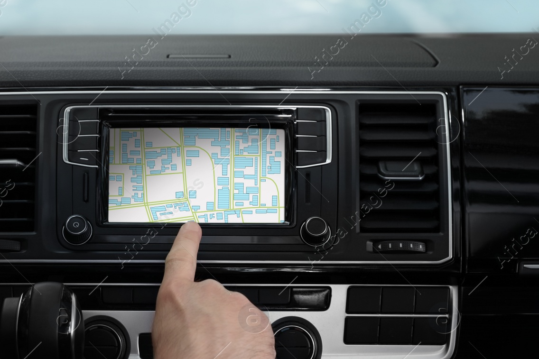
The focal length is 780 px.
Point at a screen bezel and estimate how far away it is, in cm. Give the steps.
Pixel: (195, 122)
Edge pixels: (99, 155), (294, 149)
Span in the image = √((294 − 99)² + (155 − 149)²) = 195 px
Physical span ≈ 15.4 cm
Depth = focal length × physical span ÷ span in the image = 780 × 15.4 ÷ 195 = 61.6 cm
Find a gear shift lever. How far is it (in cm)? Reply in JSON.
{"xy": [45, 352], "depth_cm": 54.5}
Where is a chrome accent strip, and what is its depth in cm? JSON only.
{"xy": [322, 324], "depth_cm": 63.1}
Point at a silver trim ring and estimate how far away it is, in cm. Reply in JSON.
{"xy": [212, 92], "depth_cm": 62.5}
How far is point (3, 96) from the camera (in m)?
0.64
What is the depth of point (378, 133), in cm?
62.9
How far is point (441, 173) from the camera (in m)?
0.62
